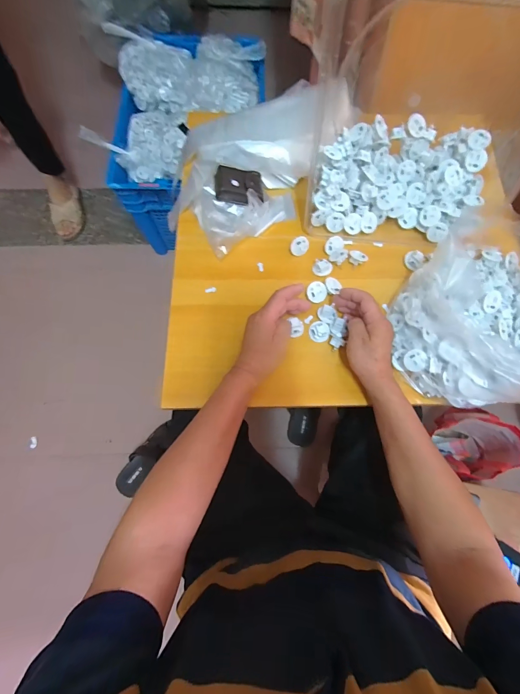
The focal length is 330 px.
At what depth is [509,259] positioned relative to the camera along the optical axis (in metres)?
0.507

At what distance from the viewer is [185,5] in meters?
1.225

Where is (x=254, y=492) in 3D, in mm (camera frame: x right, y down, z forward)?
(-8, 279, 619)

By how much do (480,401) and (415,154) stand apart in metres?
0.406

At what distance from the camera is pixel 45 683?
23.9cm

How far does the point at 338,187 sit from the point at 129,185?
0.602 metres

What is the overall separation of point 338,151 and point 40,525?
1233mm

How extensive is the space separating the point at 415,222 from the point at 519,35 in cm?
27.2

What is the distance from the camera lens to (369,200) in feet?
1.858

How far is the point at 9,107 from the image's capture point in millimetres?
996

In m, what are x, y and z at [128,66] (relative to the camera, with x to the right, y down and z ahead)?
(-0.353, -0.766, 0.995)

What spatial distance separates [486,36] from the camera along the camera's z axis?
0.508m

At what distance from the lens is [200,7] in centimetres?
142.5

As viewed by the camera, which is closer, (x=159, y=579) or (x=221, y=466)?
(x=159, y=579)

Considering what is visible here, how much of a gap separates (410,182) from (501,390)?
36.7 cm

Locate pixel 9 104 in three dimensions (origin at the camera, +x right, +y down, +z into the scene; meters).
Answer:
(-0.663, -0.644, 0.991)

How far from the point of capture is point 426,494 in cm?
36.8

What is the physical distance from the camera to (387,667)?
21.8 centimetres

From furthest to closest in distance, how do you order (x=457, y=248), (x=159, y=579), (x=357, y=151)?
(x=357, y=151)
(x=457, y=248)
(x=159, y=579)

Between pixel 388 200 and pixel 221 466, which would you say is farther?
pixel 388 200

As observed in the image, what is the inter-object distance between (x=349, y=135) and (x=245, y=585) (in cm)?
66.0

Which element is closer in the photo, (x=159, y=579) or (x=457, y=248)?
(x=159, y=579)

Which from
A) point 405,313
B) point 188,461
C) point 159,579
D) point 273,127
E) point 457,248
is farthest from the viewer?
point 273,127
